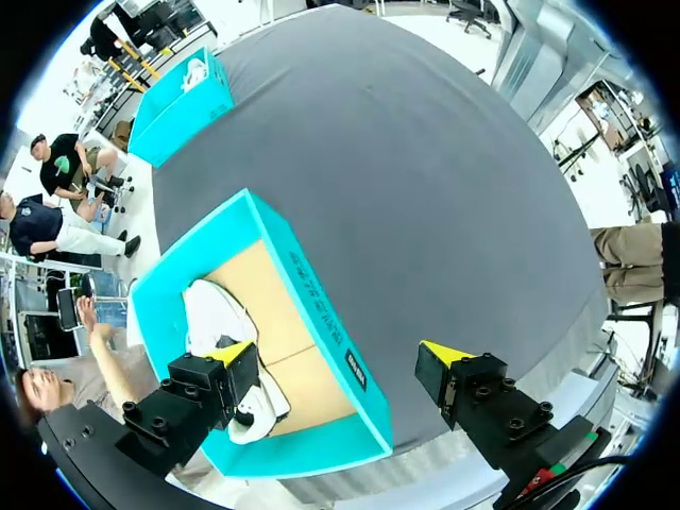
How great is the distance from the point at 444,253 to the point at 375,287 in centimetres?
12.9

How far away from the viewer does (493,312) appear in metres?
0.315

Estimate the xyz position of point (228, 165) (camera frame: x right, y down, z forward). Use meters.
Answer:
(-0.243, -0.211, 0.423)

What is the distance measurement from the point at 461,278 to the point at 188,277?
484mm

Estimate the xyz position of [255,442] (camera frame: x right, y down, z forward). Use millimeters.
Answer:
(-169, 371, 321)

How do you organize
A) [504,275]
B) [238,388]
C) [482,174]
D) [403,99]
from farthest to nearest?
1. [403,99]
2. [482,174]
3. [504,275]
4. [238,388]

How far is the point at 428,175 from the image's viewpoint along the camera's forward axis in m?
0.362

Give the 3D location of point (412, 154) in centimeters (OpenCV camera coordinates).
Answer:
(13.9, -19.8, 37.1)

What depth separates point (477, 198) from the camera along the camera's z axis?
1.130 ft

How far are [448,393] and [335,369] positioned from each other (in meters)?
0.155

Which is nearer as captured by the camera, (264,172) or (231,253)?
(231,253)

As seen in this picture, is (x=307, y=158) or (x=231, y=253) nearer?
(x=231, y=253)

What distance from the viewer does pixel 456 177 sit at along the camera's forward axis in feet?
1.163

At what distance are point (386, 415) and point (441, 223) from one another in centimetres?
31.6

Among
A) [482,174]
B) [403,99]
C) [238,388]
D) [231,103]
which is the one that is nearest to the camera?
[238,388]

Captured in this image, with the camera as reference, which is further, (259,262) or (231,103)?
(231,103)

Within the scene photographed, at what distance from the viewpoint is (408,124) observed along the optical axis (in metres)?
0.381

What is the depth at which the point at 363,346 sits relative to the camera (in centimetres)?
33.9

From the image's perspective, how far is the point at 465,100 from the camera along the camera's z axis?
373mm

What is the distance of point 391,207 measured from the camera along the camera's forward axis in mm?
363

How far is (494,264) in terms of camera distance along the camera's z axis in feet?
1.070

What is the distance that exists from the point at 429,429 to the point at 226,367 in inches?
16.09

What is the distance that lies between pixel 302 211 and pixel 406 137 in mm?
250
